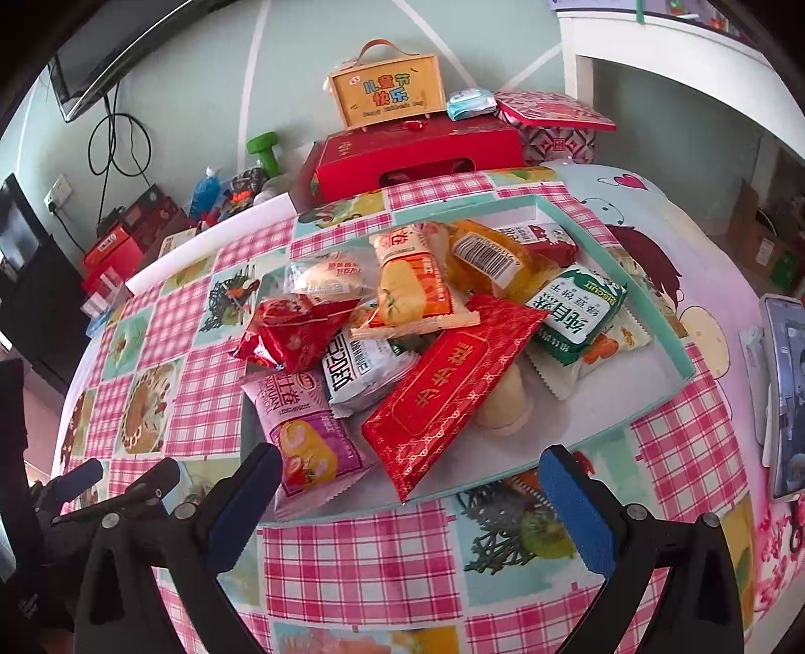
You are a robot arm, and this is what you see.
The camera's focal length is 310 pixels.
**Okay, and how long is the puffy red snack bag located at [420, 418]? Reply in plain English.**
I'd say 11.2 centimetres.

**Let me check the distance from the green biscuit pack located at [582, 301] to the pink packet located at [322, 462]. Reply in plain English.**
It comes to 17.3 centimetres.

